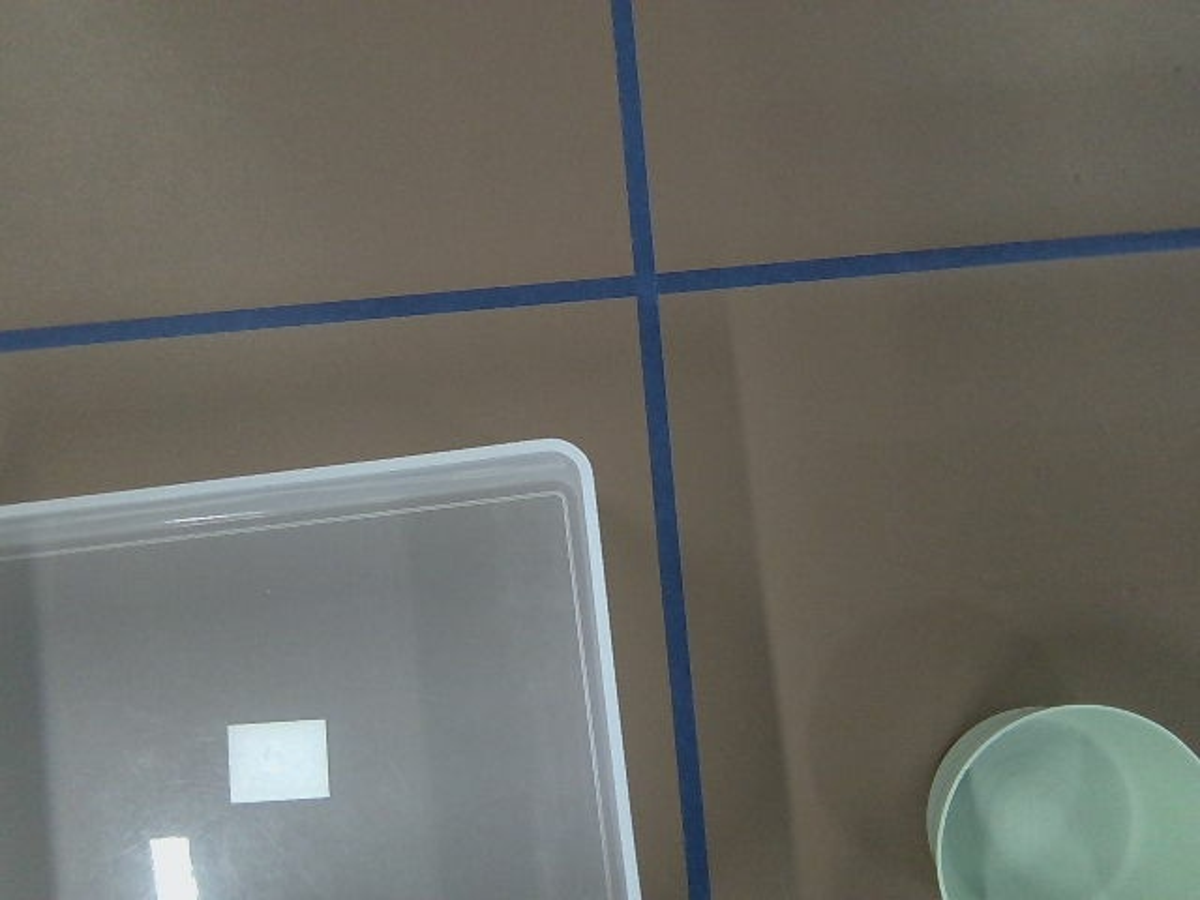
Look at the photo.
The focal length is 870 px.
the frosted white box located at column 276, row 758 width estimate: 1.8 inches.
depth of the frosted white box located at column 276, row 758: 15.8 inches.
